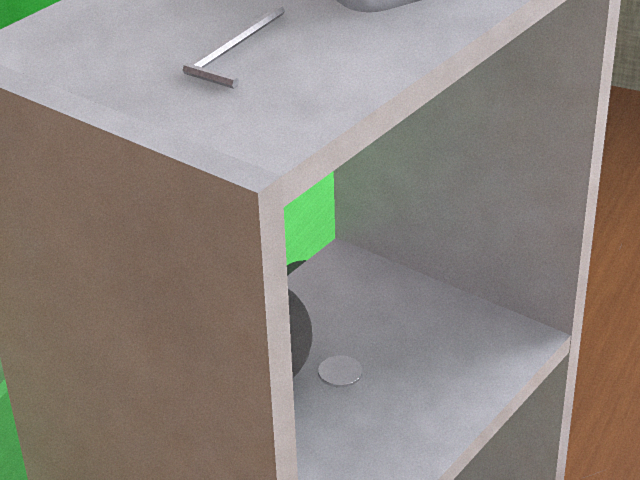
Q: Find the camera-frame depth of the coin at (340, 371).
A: About 65cm.
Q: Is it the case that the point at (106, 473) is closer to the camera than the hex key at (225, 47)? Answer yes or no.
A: No
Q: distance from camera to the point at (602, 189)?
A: 121cm, roughly.
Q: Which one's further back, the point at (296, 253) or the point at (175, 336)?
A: The point at (296, 253) is farther.
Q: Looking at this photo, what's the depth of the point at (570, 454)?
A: The point at (570, 454) sits about 92cm away.
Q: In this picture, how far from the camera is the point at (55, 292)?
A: Its depth is about 50cm.
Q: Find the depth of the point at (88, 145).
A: Depth: 44cm.
